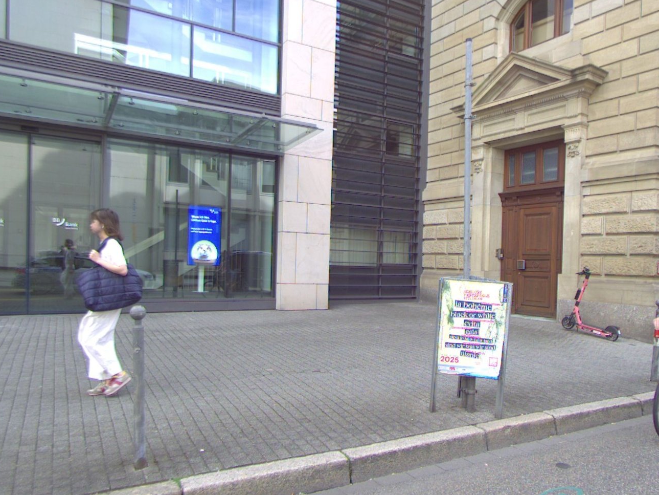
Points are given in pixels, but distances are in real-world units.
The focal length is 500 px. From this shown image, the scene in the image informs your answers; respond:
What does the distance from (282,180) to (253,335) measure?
4465 millimetres

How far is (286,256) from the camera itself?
11.4 m

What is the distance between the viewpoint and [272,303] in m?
11.4

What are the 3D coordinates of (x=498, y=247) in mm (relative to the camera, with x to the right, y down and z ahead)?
(4239, 4, 12472)

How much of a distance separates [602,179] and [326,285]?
6743 mm

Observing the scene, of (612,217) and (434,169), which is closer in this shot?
(612,217)

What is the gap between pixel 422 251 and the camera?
14.1 m

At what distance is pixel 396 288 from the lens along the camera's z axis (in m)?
14.2

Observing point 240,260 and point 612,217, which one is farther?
point 240,260

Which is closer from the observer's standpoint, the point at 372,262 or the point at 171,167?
the point at 372,262

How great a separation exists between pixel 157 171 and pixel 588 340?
2576cm

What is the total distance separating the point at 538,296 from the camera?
11.6m

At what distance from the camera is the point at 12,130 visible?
928 cm

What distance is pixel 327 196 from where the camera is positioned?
11995 mm

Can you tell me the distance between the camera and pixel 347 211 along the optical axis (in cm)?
1328

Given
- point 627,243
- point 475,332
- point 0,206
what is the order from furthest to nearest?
point 0,206 > point 627,243 > point 475,332

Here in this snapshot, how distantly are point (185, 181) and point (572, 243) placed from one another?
24.5 meters

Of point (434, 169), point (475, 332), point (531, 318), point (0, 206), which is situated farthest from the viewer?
point (0, 206)

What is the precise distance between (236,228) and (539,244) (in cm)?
2301

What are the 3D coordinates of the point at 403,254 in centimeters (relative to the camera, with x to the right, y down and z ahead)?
(220, 19, 1478)

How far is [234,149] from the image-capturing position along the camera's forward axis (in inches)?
434

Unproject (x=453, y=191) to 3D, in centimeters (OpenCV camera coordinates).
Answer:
(325, -140, 1310)

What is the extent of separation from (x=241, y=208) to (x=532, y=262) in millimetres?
22538
